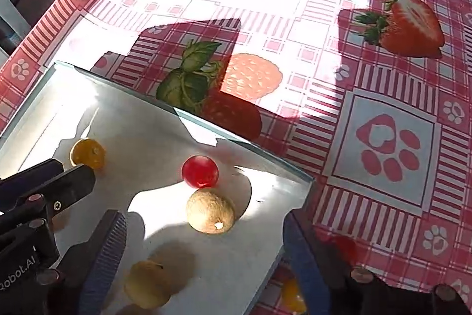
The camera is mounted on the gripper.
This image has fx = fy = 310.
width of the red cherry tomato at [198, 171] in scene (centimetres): 2.1
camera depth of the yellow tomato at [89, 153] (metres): 0.198
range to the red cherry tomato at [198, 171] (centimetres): 17.3
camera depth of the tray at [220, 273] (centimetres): 16.2
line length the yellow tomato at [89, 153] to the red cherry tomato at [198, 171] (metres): 0.078
